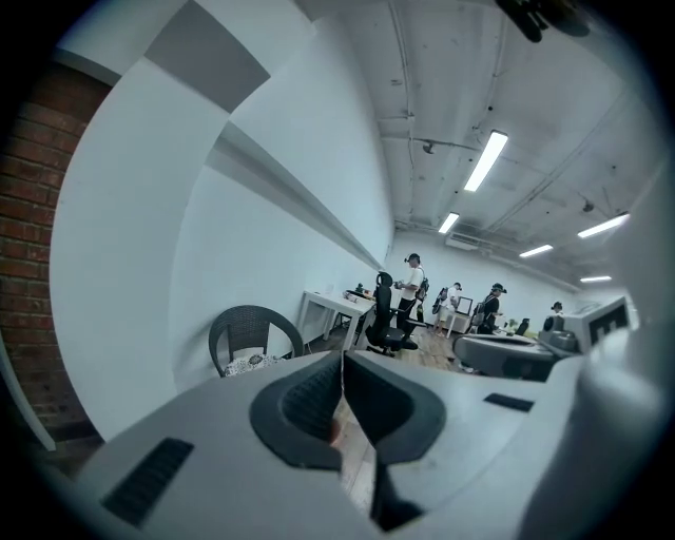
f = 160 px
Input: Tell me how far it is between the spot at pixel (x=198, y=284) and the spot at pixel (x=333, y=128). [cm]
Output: 139.8cm
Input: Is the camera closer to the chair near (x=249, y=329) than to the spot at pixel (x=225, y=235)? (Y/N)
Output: N
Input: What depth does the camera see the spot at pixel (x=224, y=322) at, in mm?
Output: 743mm
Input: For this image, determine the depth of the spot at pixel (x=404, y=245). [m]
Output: 5.238m
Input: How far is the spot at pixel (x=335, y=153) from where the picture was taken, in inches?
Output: 44.3in
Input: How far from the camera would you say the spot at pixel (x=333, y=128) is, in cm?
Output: 99.6cm
